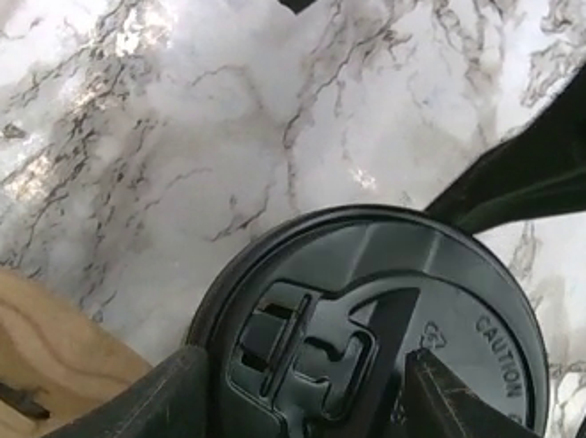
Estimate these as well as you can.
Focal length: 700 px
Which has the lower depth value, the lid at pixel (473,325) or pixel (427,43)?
the lid at pixel (473,325)
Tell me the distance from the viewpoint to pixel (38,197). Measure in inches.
about 9.8 in
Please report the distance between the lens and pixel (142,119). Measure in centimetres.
about 26.5 cm
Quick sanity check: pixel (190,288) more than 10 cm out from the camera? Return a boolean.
true
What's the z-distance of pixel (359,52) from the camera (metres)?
about 0.304 m
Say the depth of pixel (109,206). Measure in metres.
about 0.257 m
